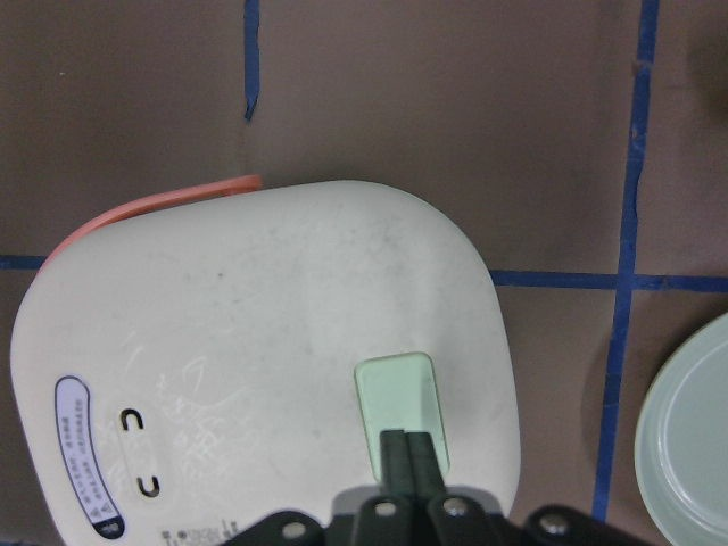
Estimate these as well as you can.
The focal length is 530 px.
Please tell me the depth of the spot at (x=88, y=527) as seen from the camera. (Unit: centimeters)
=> 19.3 centimeters
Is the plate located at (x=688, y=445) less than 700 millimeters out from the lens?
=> yes
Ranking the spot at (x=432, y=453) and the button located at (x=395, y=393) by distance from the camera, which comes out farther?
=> the button located at (x=395, y=393)
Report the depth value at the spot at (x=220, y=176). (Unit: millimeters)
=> 355 millimeters
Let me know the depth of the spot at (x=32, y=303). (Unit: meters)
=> 0.184 meters
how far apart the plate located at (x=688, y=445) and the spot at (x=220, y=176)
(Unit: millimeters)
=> 355 millimeters
